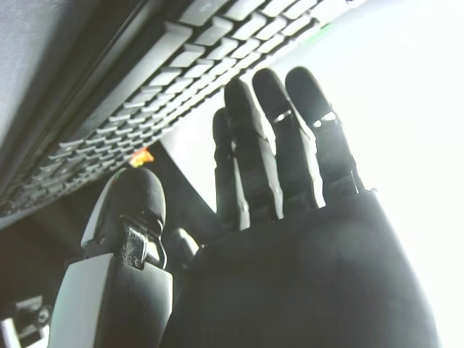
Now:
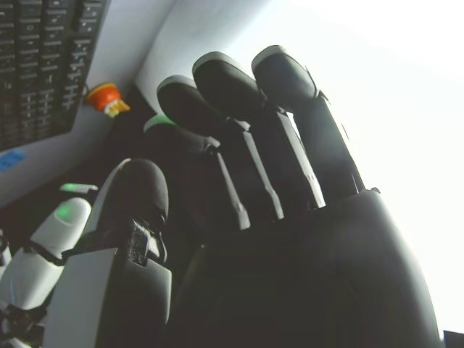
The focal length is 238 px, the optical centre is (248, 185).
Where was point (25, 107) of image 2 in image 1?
[80, 175]
